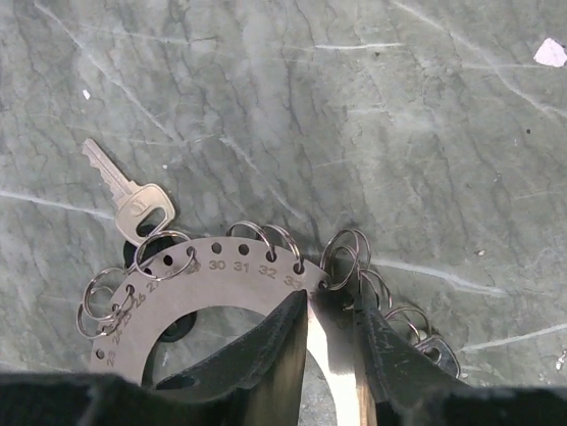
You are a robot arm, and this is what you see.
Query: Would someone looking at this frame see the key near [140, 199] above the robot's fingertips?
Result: Yes.
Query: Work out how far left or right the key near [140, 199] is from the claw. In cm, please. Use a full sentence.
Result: Lining my fingers up with the key near [140, 199] takes a sideways move of 8.0 centimeters to the left.
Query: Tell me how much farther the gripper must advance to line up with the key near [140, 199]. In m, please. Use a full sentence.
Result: Projected onto the approach axis, the distance from the fingertips to the key near [140, 199] comes to 0.048 meters.
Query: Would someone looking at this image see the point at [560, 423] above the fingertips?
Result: No.
